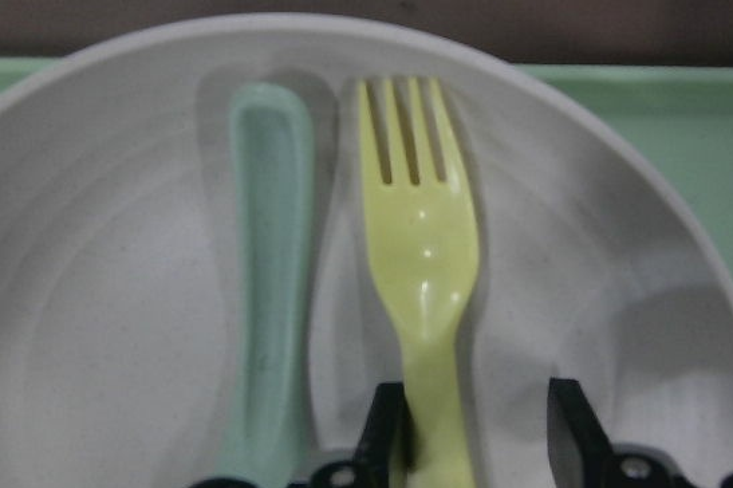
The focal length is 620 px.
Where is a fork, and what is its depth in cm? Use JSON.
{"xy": [418, 205], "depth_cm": 14.0}
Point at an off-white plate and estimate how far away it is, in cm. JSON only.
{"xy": [606, 290], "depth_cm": 14.9}
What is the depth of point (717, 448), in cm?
15.2
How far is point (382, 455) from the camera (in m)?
0.121
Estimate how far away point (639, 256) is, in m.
0.144
